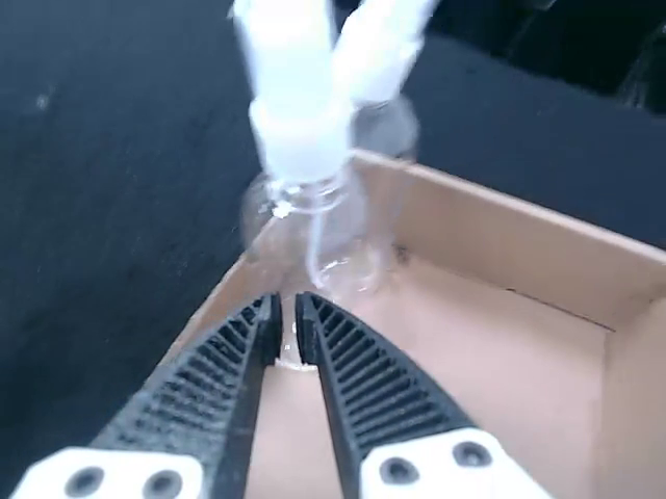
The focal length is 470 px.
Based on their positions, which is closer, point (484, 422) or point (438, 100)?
point (484, 422)

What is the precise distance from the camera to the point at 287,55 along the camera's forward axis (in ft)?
0.360

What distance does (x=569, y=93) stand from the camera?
34.9 cm

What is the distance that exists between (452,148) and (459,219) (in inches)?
4.07

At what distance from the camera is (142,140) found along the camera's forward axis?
0.299 metres

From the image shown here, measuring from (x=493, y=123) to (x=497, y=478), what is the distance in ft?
0.956

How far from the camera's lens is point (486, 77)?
0.355 meters

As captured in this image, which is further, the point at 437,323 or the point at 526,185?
the point at 526,185

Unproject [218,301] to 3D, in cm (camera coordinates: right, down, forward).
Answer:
(-4.0, 2.1, 17.4)

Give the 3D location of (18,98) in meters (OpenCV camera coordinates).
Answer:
(-0.209, -0.099, 0.319)

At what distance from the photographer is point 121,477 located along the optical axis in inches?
2.83

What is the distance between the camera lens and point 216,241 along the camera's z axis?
253 mm

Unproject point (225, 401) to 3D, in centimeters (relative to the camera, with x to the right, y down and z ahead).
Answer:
(-2.0, 3.1, 9.2)

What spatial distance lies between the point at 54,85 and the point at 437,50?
0.283 metres

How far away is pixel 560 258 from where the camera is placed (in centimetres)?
21.3

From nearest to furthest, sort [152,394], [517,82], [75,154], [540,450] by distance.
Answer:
1. [152,394]
2. [540,450]
3. [75,154]
4. [517,82]

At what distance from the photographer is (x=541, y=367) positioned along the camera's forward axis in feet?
0.709

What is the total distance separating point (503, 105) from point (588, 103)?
65mm

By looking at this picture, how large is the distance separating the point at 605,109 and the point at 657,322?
203mm

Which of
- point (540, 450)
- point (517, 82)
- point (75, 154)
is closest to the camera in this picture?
point (540, 450)

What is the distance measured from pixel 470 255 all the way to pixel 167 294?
5.96 inches

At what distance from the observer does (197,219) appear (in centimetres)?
26.2

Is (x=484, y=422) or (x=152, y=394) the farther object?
(x=484, y=422)
